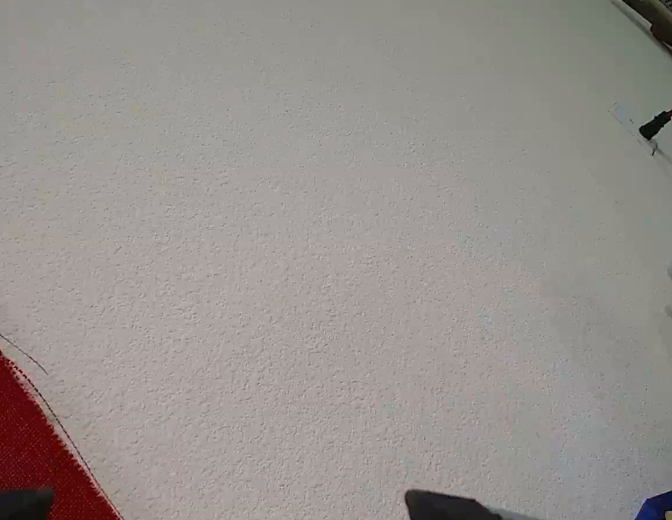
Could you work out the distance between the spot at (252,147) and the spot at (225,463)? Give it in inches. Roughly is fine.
12 in
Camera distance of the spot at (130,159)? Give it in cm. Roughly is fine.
46 cm
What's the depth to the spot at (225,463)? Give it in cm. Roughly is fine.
34 cm
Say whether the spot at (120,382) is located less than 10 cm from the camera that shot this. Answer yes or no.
No
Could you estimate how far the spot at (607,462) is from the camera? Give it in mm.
527 mm
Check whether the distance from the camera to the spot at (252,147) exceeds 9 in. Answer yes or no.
Yes
